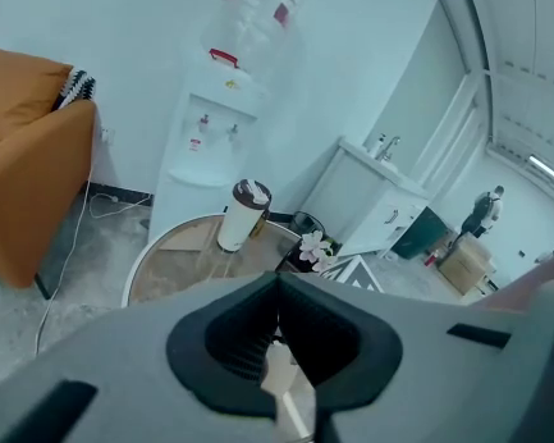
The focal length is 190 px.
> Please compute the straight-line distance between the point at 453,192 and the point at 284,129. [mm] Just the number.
3443
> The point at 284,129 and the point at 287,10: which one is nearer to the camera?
point at 287,10
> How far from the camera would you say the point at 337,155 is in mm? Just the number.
1244
